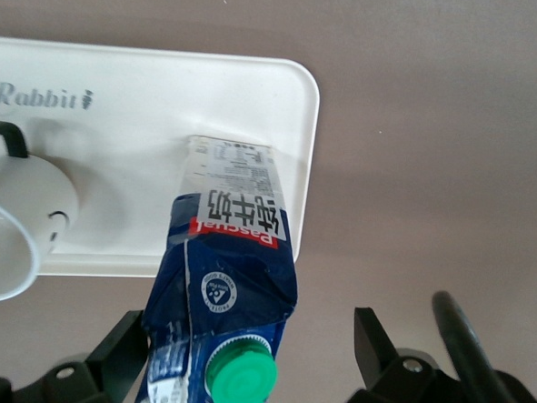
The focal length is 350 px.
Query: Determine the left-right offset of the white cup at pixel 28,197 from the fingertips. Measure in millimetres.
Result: Left: 170 mm.
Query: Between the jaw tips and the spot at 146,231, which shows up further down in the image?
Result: The jaw tips.
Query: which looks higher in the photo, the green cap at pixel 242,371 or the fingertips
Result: The fingertips.
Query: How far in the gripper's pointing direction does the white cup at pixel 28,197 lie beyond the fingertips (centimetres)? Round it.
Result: Around 10 cm.
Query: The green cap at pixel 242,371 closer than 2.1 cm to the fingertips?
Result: Nope.
